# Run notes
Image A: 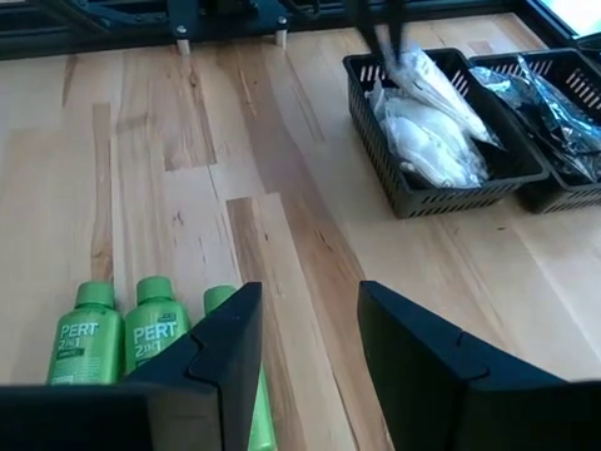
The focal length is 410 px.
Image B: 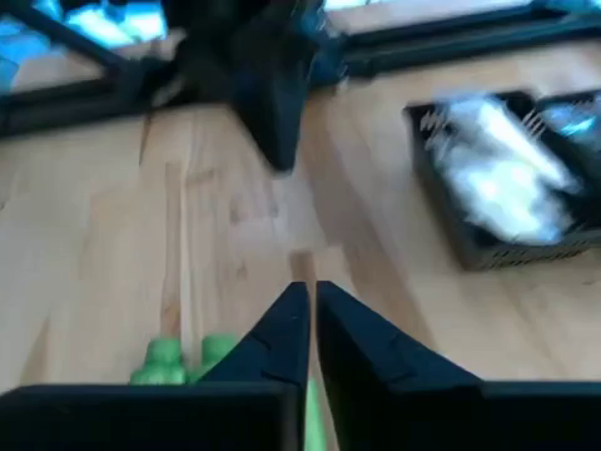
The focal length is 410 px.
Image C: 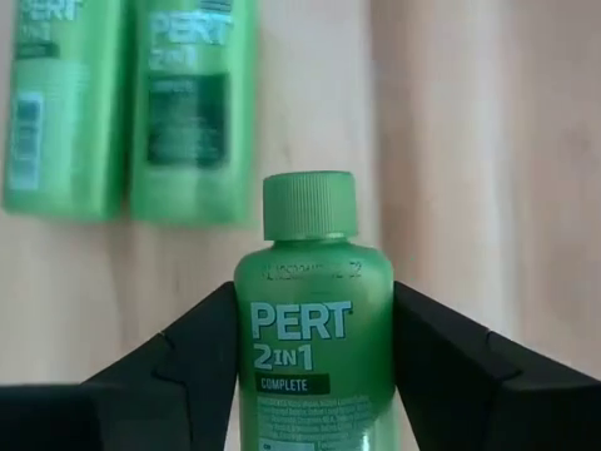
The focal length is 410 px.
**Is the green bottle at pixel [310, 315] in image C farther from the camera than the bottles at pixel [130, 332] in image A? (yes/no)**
no

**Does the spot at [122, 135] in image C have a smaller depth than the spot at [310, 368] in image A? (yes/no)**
yes

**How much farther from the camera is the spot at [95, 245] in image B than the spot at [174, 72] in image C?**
0.234 m

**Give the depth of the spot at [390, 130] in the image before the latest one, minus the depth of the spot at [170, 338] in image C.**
0.349 m

